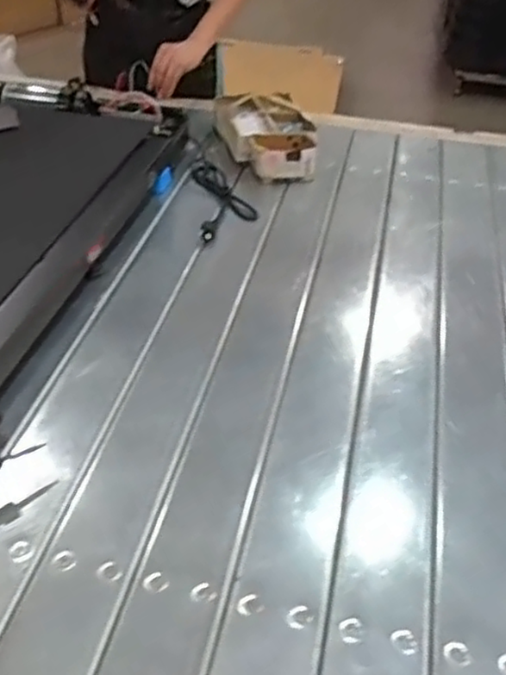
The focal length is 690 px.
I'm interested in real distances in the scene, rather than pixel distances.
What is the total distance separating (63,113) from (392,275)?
844mm

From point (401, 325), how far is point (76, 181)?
649 mm

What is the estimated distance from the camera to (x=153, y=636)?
0.64 metres

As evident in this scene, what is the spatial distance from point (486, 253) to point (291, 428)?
0.63 m

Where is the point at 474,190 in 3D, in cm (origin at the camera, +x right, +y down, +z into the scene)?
(46.8, -30.7, 152.2)

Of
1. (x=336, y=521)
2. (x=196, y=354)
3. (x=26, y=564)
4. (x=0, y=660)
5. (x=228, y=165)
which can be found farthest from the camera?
(x=228, y=165)

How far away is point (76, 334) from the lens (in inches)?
41.12

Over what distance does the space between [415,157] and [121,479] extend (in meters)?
1.17

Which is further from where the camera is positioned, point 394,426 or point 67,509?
point 394,426

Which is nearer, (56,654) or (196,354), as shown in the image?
(56,654)

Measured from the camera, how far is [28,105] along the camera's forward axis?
1.55 metres

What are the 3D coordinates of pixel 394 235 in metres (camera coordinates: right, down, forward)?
(0.260, -0.185, 1.311)

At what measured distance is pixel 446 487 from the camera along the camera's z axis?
841mm

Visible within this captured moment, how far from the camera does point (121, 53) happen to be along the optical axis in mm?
1768

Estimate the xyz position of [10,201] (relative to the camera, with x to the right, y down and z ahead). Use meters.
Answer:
(-0.420, -0.235, 1.199)

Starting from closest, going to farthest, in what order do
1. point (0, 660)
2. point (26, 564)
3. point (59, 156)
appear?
point (0, 660) < point (26, 564) < point (59, 156)

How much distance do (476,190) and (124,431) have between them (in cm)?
100.9

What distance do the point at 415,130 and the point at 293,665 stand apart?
4.718 feet

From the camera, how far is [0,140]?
1398 millimetres

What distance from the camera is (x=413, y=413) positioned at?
2.977ft

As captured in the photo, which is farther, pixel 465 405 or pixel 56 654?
pixel 465 405

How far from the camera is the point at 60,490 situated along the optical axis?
2.524ft

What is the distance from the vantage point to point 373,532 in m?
0.76
